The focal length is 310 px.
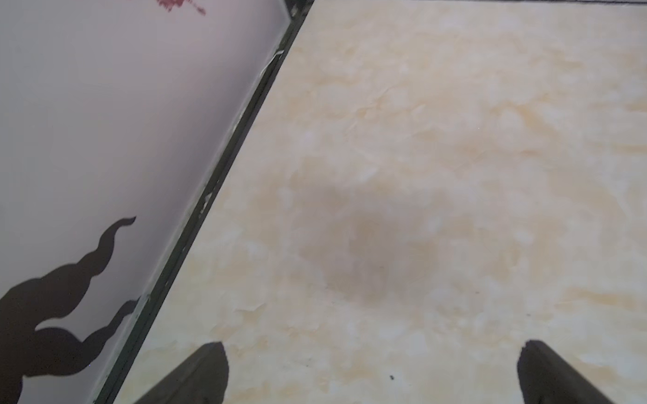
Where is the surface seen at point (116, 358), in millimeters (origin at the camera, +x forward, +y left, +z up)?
(355, 202, -145)

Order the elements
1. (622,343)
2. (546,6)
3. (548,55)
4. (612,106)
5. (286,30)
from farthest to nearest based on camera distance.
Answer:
(286,30) > (546,6) > (548,55) > (612,106) > (622,343)

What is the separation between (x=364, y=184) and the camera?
0.32m

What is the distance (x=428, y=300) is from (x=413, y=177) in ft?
0.37

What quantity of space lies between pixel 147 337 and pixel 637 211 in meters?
0.44

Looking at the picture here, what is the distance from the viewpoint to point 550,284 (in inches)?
9.09

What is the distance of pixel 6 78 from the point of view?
24.9 cm

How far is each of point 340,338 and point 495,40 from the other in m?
0.37

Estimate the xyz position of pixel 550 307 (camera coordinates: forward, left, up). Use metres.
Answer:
(0.225, -0.179, -0.078)

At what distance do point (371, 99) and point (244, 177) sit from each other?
16.8cm

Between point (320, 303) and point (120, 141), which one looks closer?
point (320, 303)

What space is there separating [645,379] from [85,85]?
1.578 ft

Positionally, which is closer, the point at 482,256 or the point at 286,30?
the point at 482,256

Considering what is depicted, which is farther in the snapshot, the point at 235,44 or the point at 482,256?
the point at 235,44

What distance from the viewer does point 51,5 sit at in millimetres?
261

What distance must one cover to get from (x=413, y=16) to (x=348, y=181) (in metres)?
0.26

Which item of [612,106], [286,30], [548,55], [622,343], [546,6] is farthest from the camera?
[286,30]

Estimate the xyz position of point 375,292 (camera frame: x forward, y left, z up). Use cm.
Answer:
(26.7, -4.7, -7.2)

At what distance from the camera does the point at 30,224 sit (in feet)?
0.92

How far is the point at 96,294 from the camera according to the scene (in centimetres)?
33.4

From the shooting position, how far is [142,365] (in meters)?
0.29

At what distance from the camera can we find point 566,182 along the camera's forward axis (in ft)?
0.85

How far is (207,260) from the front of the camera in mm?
322
